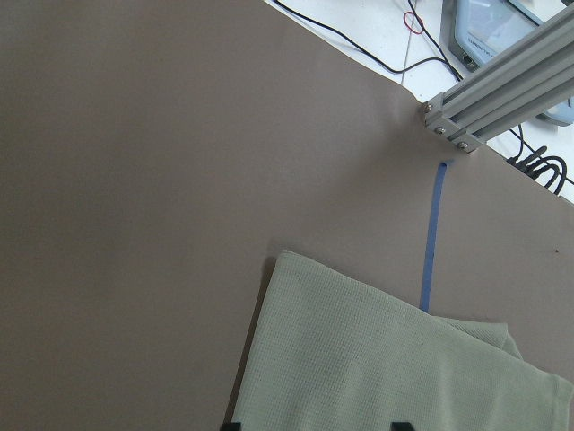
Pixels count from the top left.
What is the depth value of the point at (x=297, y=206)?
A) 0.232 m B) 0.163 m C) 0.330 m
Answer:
C
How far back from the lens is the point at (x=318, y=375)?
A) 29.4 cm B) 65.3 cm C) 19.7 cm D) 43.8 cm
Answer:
A
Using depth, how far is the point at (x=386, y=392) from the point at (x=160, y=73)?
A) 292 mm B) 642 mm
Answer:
A
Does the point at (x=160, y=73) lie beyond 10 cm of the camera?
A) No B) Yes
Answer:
B
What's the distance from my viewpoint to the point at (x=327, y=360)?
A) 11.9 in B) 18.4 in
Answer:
A
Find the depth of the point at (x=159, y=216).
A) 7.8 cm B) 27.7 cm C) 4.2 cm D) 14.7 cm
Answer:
B
